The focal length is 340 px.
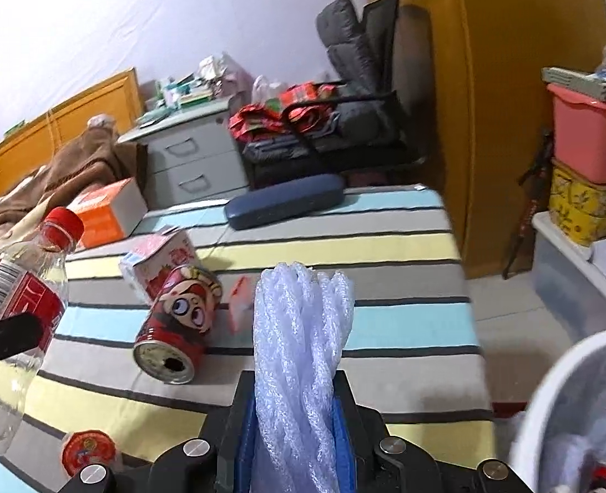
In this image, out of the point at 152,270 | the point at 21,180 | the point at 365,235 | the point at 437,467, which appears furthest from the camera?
the point at 21,180

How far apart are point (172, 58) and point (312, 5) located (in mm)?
640

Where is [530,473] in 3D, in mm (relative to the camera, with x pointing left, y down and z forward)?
(-120, 109, 116)

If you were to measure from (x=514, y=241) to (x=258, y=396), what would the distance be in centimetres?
103.0

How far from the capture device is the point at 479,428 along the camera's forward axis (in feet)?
0.518

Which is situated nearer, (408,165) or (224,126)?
(408,165)

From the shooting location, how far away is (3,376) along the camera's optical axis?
110mm

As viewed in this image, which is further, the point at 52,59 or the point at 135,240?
the point at 52,59

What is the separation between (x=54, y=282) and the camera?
152mm

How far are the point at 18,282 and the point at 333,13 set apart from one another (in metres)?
0.865

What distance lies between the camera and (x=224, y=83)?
1.145 meters

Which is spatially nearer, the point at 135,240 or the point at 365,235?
the point at 365,235

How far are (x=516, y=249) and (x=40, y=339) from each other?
108.2 centimetres

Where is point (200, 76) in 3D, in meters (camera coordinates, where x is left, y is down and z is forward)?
(0.401, -0.710, 1.234)

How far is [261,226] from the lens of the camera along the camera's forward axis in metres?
0.402

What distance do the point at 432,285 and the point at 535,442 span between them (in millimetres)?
157

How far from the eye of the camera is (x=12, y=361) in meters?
0.114

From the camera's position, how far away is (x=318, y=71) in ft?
4.464

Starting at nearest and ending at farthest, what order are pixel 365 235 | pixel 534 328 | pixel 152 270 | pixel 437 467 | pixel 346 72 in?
pixel 437 467
pixel 152 270
pixel 365 235
pixel 534 328
pixel 346 72

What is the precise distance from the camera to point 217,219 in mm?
442

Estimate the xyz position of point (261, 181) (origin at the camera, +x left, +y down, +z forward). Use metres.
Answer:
(0.114, -0.181, 0.935)

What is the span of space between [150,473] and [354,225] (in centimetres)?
33.0

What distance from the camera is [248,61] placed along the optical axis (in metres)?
1.315
